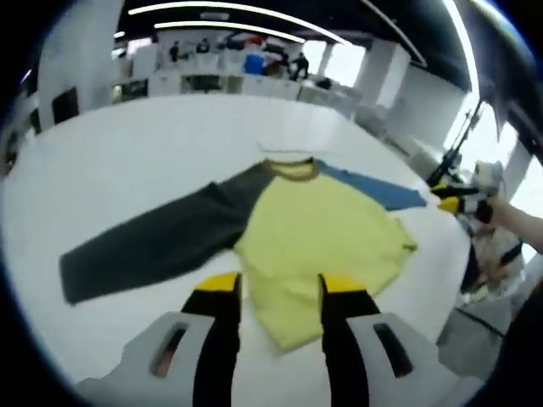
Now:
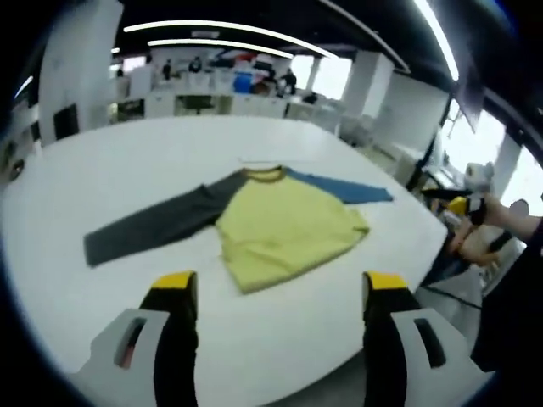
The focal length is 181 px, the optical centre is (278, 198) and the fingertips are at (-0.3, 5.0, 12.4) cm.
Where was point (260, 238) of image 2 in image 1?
[299, 267]
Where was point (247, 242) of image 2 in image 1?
[282, 276]
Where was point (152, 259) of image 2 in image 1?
[149, 297]
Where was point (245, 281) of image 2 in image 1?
[283, 336]
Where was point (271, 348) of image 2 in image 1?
out of view
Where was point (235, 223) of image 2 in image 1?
[263, 243]
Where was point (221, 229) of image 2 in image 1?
[245, 255]
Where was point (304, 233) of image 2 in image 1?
[352, 256]
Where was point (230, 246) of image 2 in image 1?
[259, 284]
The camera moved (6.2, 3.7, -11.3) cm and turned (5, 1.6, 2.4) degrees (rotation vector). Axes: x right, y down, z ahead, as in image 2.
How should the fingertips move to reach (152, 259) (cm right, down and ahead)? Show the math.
In image 1: (149, 297)
Lens distortion: too large to triangulate
Estimated depth: about 23.9 cm
Right of the camera: about -21.5 cm
Down from the camera: about 10.5 cm
Offset = (right, down, depth) - fingertips = (-21.5, 10.5, 23.9) - (-0.3, 5.0, 12.4) = (-21.2, 5.5, 11.5) cm
Is that point where the fingertips would close? no
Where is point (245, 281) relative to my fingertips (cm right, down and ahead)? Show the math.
In image 1: (283, 336)
Lens distortion: too large to triangulate
Estimated depth: about 25.9 cm
Right of the camera: about -5.2 cm
Down from the camera: about 13.2 cm
Offset = (right, down, depth) - fingertips = (-5.2, 13.2, 25.9) - (-0.3, 5.0, 12.4) = (-4.9, 8.2, 13.5) cm
Is that point where the fingertips would close? no
